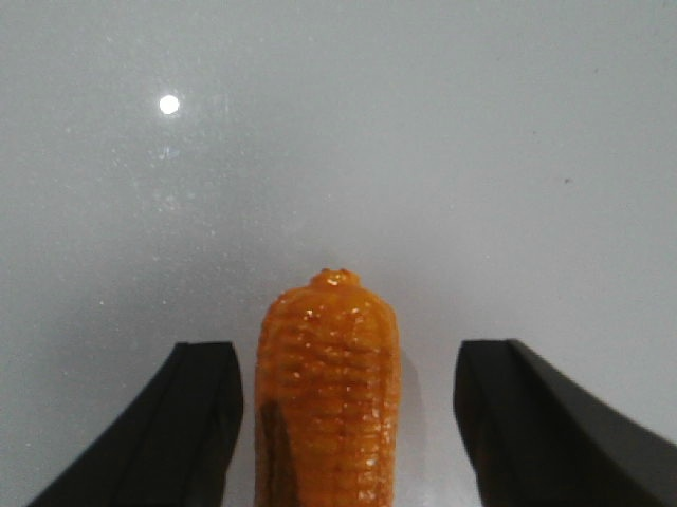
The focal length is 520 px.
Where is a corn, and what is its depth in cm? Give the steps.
Location: (328, 361)
Edges: (255, 388), (399, 388)
Size in pixels = 399 - 255 = 144 px
True size ≈ 3.9 cm
Depth = focal length · true size / size in pixels = 520 · 3.9 / 144 = 14.1 cm
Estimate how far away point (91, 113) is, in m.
0.205
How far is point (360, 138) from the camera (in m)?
0.207
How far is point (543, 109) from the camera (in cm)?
21.4
